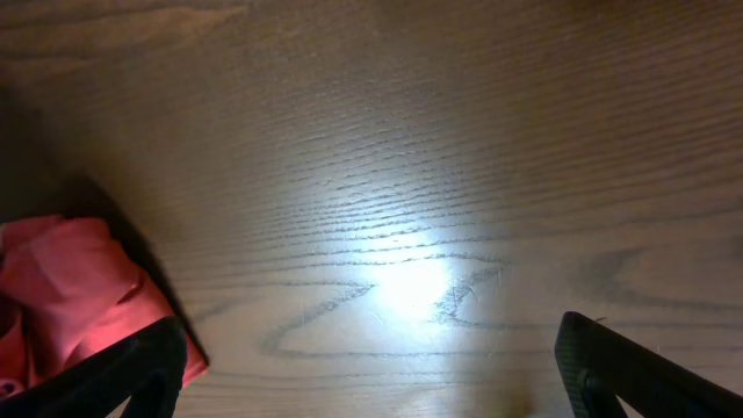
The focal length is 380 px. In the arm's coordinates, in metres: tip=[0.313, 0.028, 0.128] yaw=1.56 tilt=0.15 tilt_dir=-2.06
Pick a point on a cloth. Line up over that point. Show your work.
Cloth: pixel (81, 297)
Going straight down, the gripper lands at: (401, 183)
Offset right in the picture ≈ -0.207 m
Offset up in the picture ≈ -0.079 m
Picture right, in the arm's axes = (cos(yaw), sin(yaw)) = (cos(1.56), sin(1.56)) = (0.011, 1.000)
Picture up, in the arm's axes = (-sin(yaw), cos(yaw)) = (-1.000, 0.011)
Move = offset right × picture right + offset up × picture up = -0.207 × (0.011, 1.000) + (-0.079) × (-1.000, 0.011) = (0.077, -0.208) m
Target = tip + move = (0.313, 0.028) + (0.077, -0.208) = (0.390, -0.180) m
Distance to move = √(0.077² + (-0.208)²) = 0.222 m
Lined up before the move (within 0.02 m)? 0.222 ≥ 0.02, so no
